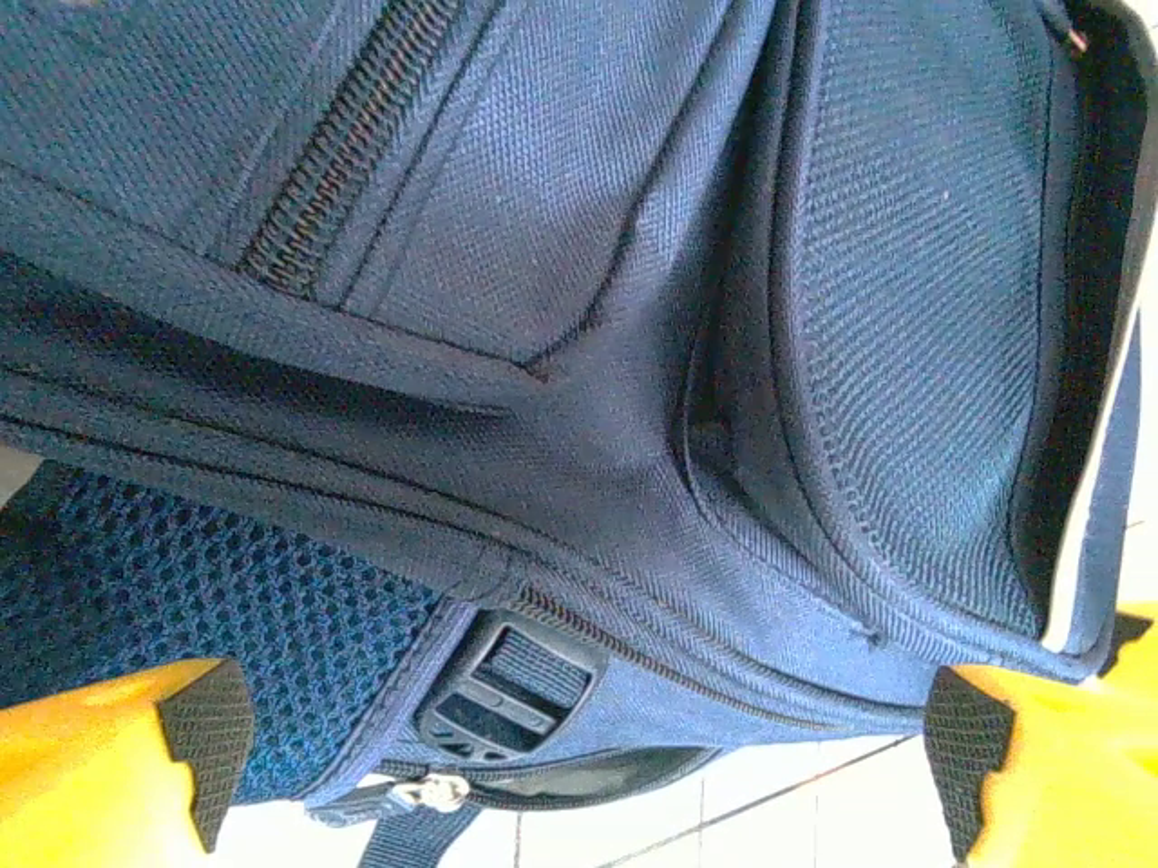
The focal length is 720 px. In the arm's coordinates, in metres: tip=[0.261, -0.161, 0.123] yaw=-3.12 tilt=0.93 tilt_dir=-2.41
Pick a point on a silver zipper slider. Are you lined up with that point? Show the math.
Silver zipper slider: at (444, 794)
Spot straight below the gripper: (393, 646)
Gap right in the image ~ 0.027 m
Gap up in the image ~ -0.039 m
Image right, in the arm's axes = (cos(yaw), sin(yaw)) = (cos(-3.12), sin(-3.12)) = (-1.000, -0.022)
Image up, in the arm's axes = (-sin(yaw), cos(yaw)) = (0.022, -1.000)
Move = gap right * image right + gap up * image up = 0.027 * (-1.000, -0.022) + (-0.039) * (0.022, -1.000) = (-0.028, 0.038) m
New position = tip + move = (0.261, -0.161) + (-0.028, 0.038) = (0.233, -0.123) m
Distance to move = sqrt((-0.028)**2 + 0.038**2) = 0.047 m
Lined up (within 0.02 m)? 0.047 >= 0.02, so no
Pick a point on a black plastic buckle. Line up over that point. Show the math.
Black plastic buckle: at (520, 677)
Spot straight below the gripper: (393, 646)
Gap right in the image ~ 0.028 m
Gap up in the image ~ -0.009 m
Image right, in the arm's axes = (cos(yaw), sin(yaw)) = (cos(-3.12), sin(-3.12)) = (-1.000, -0.022)
Image up, in the arm's axes = (-sin(yaw), cos(yaw)) = (0.022, -1.000)
Move = gap right * image right + gap up * image up = 0.028 * (-1.000, -0.022) + (-0.009) * (0.022, -1.000) = (-0.028, 0.008) m
New position = tip + move = (0.261, -0.161) + (-0.028, 0.008) = (0.233, -0.153) m
Distance to move = sqrt((-0.028)**2 + 0.008**2) = 0.029 m
Lined up to begin with (within 0.02 m)? 0.029 >= 0.02, so no
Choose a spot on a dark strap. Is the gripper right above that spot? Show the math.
Dark strap: at (411, 839)
Spot straight below the gripper: (393, 646)
Gap right in the image ~ 0.045 m
Gap up in the image ~ -0.067 m
Image right, in the arm's axes = (cos(yaw), sin(yaw)) = (cos(-3.12), sin(-3.12)) = (-1.000, -0.022)
Image up, in the arm's axes = (-sin(yaw), cos(yaw)) = (0.022, -1.000)
Move = gap right * image right + gap up * image up = 0.045 * (-1.000, -0.022) + (-0.067) * (0.022, -1.000) = (-0.046, 0.066) m
New position = tip + move = (0.261, -0.161) + (-0.046, 0.066) = (0.215, -0.095) m
Distance to move = sqrt((-0.046)**2 + 0.066**2) = 0.080 m
Lined up (within 0.02 m)? 0.080 >= 0.02, so no
